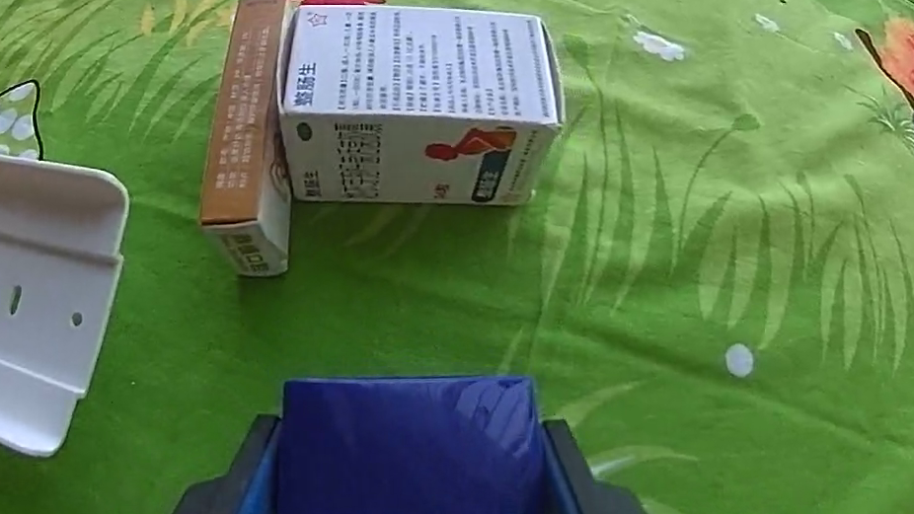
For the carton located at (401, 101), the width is 6.7 cm.
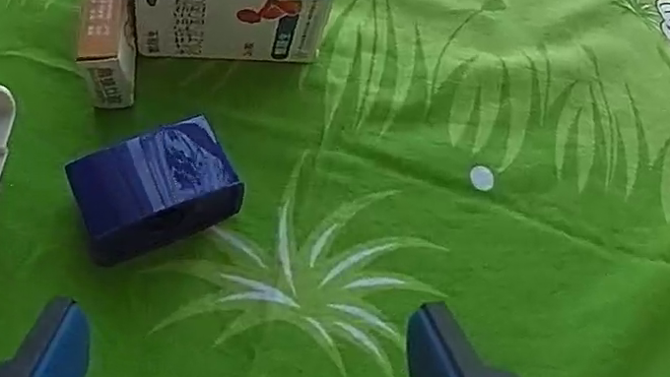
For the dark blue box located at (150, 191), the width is 4.7 cm.
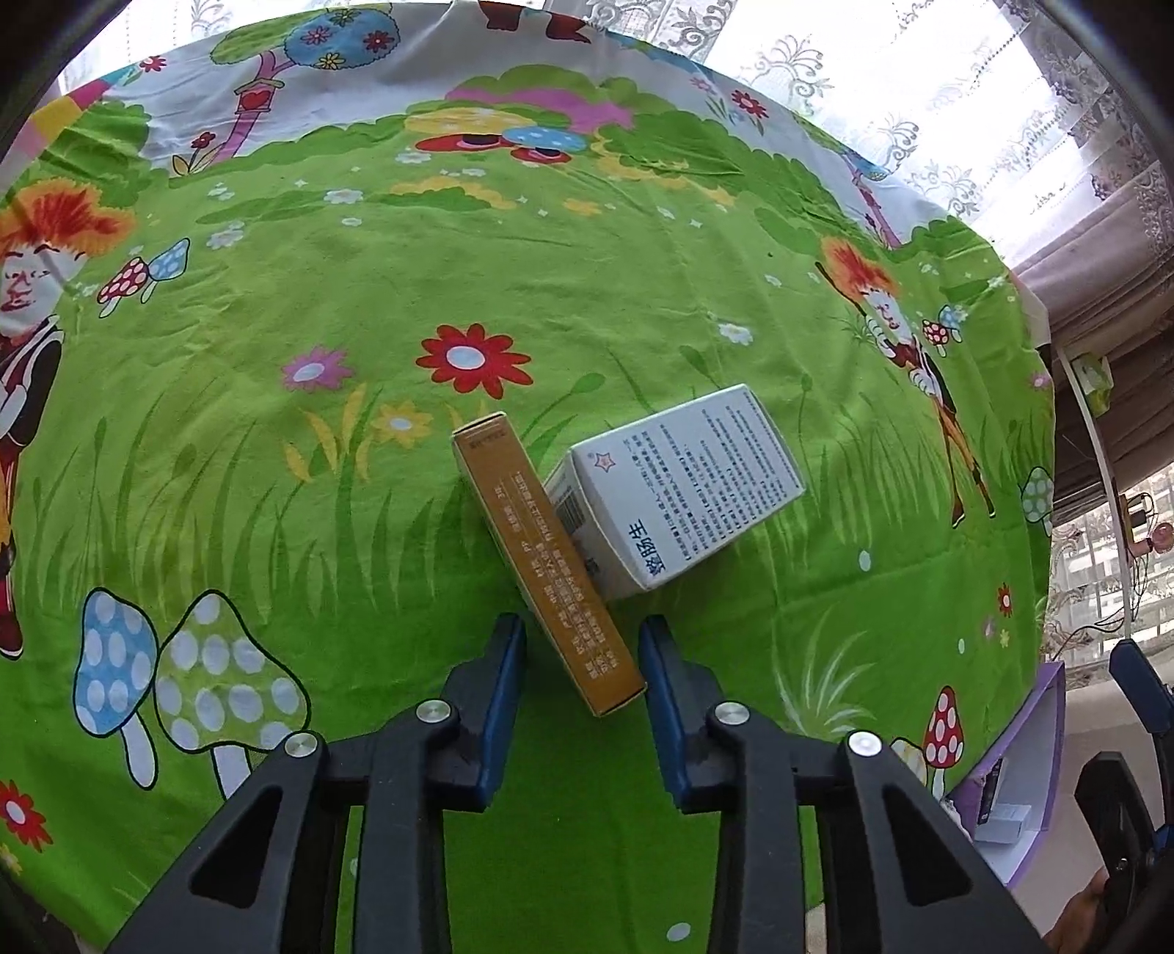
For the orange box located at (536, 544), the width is 1.5 cm.
